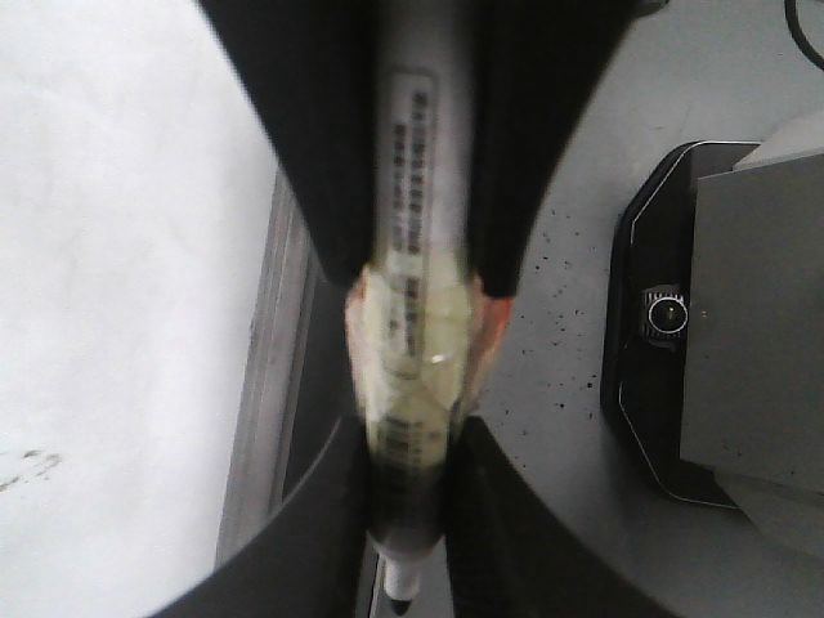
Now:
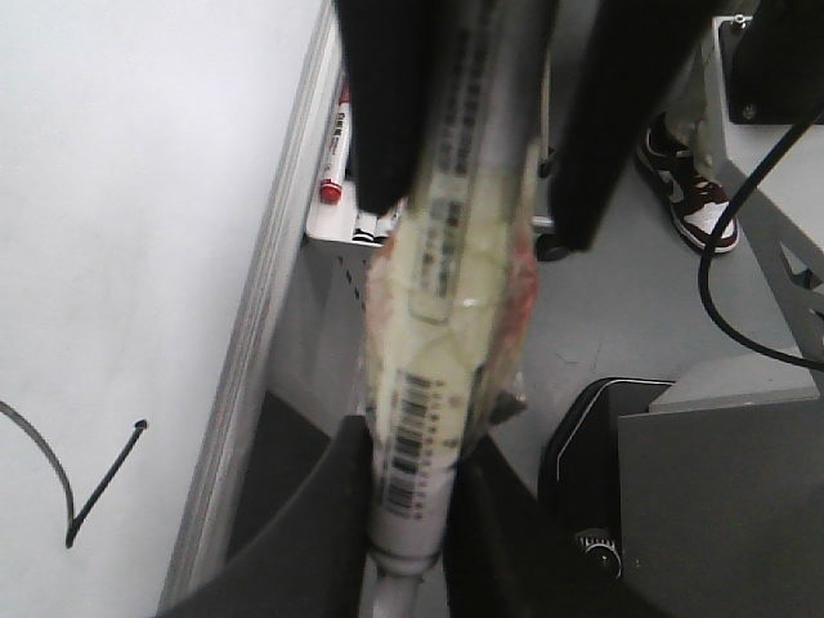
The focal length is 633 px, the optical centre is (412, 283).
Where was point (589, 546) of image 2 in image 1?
[656, 300]
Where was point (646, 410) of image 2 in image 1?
[730, 169]
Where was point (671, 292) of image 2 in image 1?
[776, 43]
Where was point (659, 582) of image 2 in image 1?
[722, 326]
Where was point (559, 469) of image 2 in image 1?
[633, 233]
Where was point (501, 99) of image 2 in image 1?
moved
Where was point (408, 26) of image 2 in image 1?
moved
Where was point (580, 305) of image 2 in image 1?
[669, 65]
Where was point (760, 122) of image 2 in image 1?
out of view
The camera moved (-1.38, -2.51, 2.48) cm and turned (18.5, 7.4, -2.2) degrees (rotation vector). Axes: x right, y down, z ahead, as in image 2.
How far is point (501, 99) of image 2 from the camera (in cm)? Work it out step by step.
In image 1: it moved, so can't triangulate
Estimated depth: about 7.5 cm
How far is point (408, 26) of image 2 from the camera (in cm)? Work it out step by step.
In image 1: it moved, so can't triangulate
Estimated depth: about 7.1 cm
